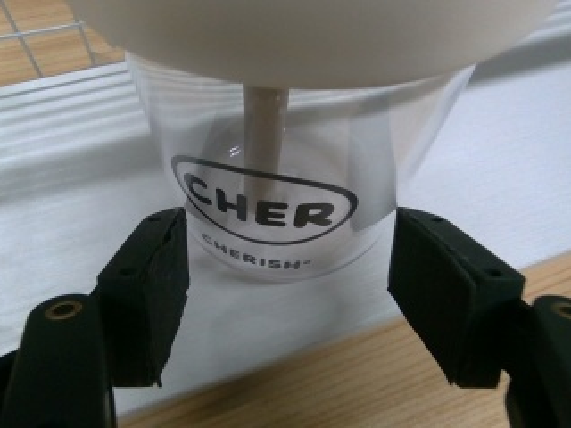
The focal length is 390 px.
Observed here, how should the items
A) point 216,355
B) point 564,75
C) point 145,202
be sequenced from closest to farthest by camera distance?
point 216,355, point 145,202, point 564,75

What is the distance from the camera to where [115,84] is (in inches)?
6.62

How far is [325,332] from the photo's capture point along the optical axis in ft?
0.393

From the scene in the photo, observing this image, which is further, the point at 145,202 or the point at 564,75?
the point at 564,75

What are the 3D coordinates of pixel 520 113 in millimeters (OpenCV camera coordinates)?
(100, -43, 174)

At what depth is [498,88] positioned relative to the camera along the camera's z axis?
182 mm

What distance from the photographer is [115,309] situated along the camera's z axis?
6.4 centimetres

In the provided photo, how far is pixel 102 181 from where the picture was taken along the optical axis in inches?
5.52

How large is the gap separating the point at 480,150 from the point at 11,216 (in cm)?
18.1

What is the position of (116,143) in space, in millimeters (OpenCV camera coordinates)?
(-68, -29, 150)

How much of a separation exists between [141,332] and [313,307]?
5.8 centimetres

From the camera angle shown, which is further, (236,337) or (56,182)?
(56,182)

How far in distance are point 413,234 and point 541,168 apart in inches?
4.11

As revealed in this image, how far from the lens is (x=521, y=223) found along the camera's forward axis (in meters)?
0.144

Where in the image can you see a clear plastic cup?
(293, 179)

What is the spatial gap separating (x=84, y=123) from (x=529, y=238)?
0.175 m

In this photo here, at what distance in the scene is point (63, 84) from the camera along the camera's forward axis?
0.547 feet

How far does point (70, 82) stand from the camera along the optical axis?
0.168 m
